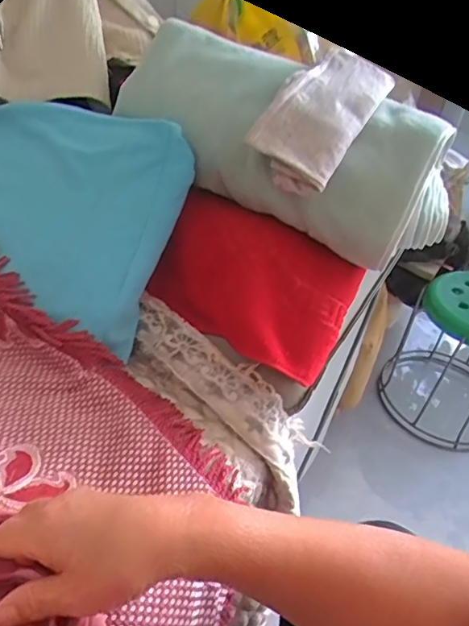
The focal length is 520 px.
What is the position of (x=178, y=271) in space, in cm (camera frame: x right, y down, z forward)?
(-6.1, -4.5, 57.0)

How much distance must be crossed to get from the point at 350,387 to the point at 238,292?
569 millimetres

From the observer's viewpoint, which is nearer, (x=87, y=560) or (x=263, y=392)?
(x=87, y=560)

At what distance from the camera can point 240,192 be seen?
56.3 centimetres

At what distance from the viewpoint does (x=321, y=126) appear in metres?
0.532

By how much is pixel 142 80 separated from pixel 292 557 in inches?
19.97

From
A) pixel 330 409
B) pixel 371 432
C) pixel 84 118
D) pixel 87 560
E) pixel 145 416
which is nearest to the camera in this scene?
pixel 87 560

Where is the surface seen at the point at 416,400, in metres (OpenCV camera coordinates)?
(0.708, 0.342, 2.035)

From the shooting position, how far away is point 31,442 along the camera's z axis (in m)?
0.467

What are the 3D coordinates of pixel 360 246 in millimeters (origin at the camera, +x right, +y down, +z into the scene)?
(131, -69, 544)

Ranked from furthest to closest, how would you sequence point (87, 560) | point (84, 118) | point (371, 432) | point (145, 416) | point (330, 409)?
point (371, 432) > point (330, 409) > point (84, 118) > point (145, 416) > point (87, 560)

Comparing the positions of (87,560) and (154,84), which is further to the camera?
(154,84)

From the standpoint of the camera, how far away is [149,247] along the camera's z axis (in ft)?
1.768

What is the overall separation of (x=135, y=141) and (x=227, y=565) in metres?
0.392

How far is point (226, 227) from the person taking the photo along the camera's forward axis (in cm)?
55.0

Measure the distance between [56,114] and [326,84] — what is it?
0.950 ft

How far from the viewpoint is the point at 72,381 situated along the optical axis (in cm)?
51.9

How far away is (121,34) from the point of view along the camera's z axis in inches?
27.29

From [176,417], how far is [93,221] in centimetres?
22.0

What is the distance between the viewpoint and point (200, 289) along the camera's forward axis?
557 mm

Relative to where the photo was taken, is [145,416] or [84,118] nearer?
[145,416]

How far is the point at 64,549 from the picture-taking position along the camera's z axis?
29.0 centimetres

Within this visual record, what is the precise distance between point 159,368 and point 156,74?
12.70 inches
